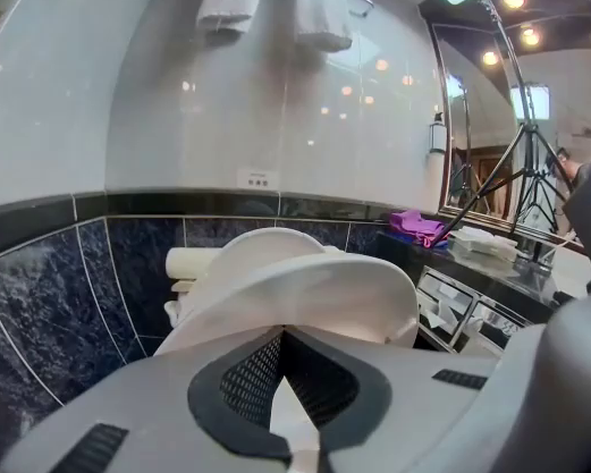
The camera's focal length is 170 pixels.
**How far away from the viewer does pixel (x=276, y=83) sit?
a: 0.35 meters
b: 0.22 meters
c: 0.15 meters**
a

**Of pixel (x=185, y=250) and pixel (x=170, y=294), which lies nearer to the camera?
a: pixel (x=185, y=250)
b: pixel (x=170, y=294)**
a

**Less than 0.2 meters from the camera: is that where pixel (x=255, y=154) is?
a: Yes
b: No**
b

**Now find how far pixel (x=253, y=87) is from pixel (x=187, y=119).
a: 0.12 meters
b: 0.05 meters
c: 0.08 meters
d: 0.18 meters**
d

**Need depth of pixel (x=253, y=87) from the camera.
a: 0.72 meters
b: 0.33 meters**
b

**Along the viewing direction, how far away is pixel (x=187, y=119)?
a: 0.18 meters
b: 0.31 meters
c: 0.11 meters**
b

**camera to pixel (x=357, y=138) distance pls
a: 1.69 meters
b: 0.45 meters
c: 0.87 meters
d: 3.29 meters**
b

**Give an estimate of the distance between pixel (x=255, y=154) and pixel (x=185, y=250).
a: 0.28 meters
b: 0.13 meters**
a

